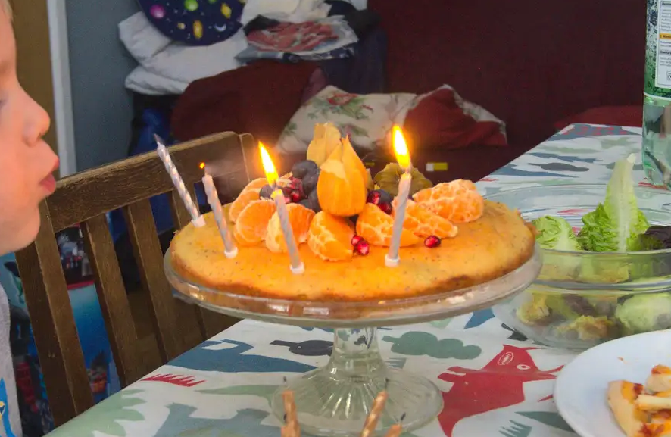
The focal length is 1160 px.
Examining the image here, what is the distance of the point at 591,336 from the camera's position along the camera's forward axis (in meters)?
1.12

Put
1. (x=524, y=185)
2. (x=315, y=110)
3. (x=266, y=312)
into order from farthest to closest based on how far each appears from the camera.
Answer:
(x=315, y=110), (x=524, y=185), (x=266, y=312)

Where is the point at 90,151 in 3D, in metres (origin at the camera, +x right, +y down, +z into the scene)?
(-0.96, -0.27, 4.51)

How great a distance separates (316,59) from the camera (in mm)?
4218

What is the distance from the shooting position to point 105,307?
133 cm

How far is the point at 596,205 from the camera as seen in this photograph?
1.36 metres

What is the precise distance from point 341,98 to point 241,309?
3.13 m

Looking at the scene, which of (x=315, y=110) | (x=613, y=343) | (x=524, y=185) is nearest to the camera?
(x=613, y=343)

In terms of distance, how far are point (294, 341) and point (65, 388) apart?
10.5 inches

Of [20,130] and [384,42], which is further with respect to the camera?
[384,42]

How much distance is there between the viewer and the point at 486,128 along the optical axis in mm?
3889

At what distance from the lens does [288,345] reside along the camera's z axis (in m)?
1.15

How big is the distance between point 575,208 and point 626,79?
2.86 m

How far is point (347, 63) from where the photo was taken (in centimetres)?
428

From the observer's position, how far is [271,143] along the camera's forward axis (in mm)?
4014

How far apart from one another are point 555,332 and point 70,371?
0.51 meters

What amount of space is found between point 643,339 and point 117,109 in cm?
381

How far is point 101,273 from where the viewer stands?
1.32 m

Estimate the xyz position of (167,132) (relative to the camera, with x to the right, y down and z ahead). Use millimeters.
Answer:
(-625, -320, 4295)

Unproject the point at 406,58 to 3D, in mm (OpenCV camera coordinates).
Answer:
(264, -601, 4412)

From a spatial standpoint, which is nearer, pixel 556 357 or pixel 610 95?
pixel 556 357

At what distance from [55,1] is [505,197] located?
318cm

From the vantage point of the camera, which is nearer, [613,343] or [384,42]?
[613,343]
